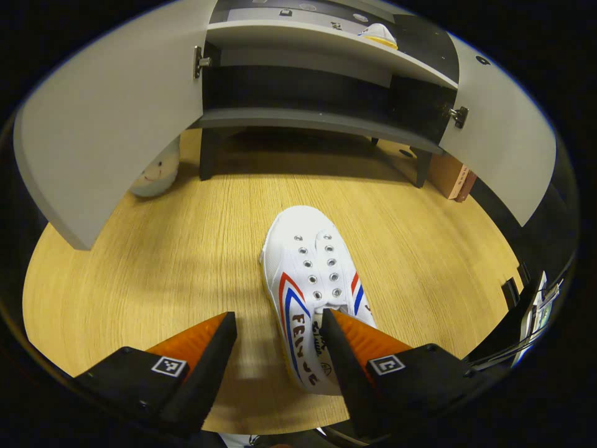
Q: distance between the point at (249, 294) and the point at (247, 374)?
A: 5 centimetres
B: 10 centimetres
B

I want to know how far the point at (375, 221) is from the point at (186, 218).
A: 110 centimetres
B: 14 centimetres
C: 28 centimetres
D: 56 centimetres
C

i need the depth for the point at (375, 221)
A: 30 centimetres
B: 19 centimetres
A

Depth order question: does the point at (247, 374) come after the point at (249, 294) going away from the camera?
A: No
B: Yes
A

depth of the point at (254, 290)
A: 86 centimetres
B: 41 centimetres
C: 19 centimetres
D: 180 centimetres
C

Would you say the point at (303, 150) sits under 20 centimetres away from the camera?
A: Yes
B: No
B

